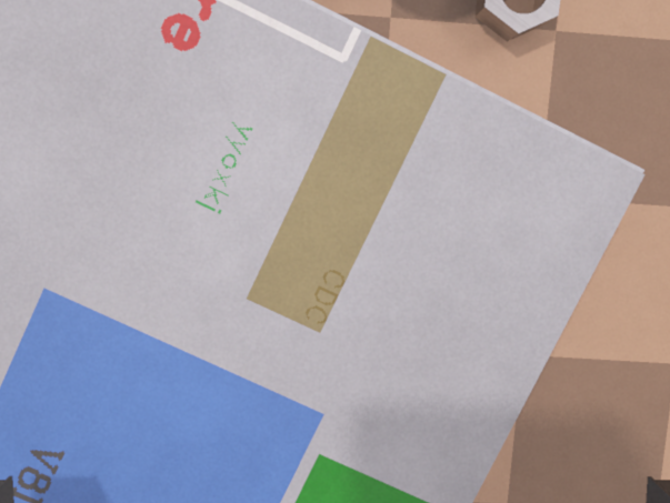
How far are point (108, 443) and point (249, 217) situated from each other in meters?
0.052

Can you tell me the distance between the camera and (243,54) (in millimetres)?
113

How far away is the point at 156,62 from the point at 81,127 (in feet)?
0.060

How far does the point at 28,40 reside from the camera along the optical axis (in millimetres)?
112

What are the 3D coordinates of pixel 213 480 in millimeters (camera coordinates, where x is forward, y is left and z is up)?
(122, 24, -45)

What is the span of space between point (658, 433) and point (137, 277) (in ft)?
0.425

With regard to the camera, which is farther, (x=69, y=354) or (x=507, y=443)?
(x=507, y=443)

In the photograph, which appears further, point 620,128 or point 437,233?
point 620,128

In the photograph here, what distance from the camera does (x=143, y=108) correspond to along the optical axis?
114mm

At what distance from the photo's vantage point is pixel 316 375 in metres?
0.121

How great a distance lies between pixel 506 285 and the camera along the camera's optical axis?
0.120 meters

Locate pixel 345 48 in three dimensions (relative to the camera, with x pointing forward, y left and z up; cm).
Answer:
(11.4, -0.2, 3.7)

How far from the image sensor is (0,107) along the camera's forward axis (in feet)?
0.370

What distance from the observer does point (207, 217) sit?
11.6 cm

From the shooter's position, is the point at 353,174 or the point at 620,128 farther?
the point at 620,128

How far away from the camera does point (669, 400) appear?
0.152m

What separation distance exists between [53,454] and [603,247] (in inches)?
4.50

